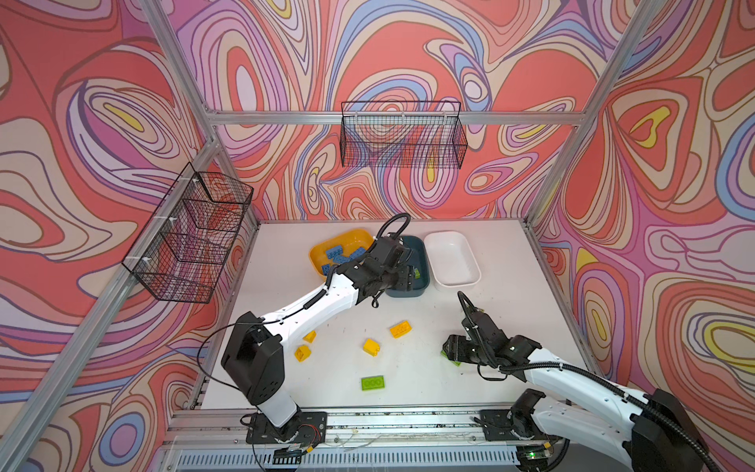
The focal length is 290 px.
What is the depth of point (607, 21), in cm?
76.6
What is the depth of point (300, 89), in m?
0.892
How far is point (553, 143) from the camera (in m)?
1.028
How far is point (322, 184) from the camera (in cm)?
115.3
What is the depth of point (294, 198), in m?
1.198
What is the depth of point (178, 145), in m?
0.818
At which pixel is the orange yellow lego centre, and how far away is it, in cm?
(397, 330), 91.6 cm
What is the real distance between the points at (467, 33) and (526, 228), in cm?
79.8
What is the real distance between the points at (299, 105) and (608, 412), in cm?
106.3
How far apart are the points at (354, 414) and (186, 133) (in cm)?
93.9
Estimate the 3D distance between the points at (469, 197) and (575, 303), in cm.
54.7
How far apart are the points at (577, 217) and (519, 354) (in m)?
0.646
